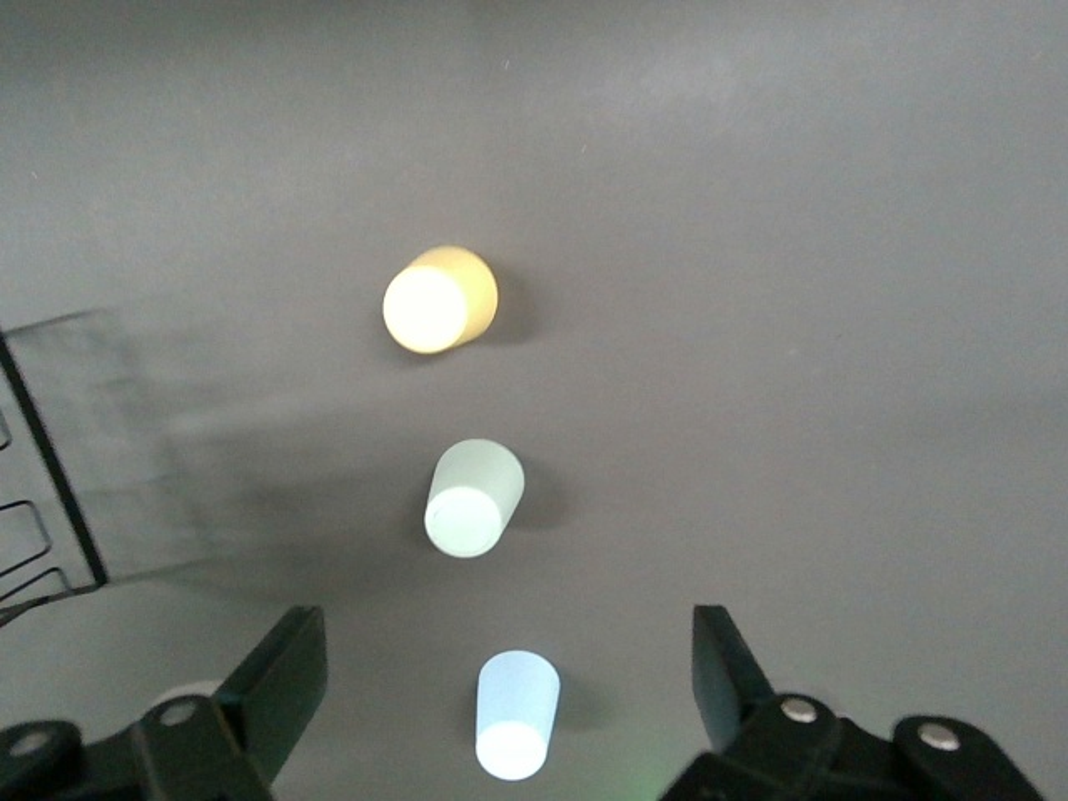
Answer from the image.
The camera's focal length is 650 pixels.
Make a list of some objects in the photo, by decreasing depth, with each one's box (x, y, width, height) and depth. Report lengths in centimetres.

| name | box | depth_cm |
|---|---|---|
| black wire rack | [0, 330, 108, 296] | 58.3 |
| light blue cylinder | [476, 651, 85, 130] | 54.2 |
| yellow cylinder | [382, 247, 117, 107] | 42.7 |

